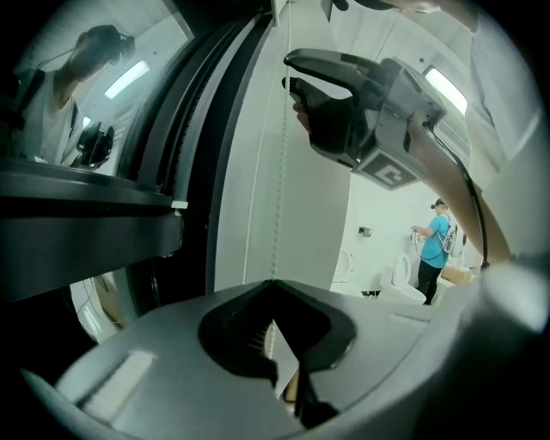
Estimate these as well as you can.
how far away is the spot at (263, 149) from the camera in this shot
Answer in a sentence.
The spot at (263, 149) lies at roughly 8.8 inches from the camera.
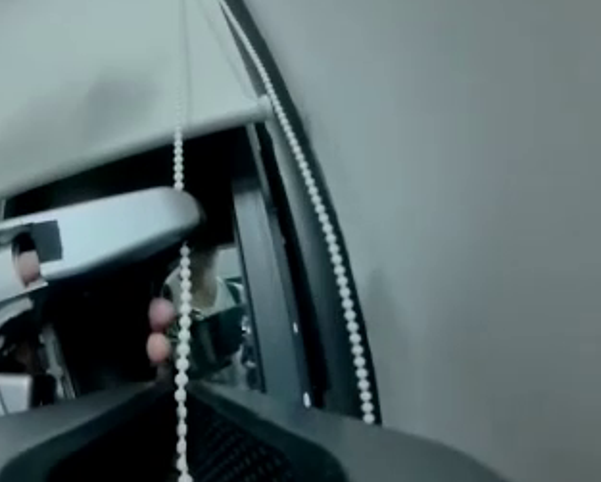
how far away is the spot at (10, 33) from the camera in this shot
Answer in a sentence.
The spot at (10, 33) lies at roughly 12.6 inches from the camera.
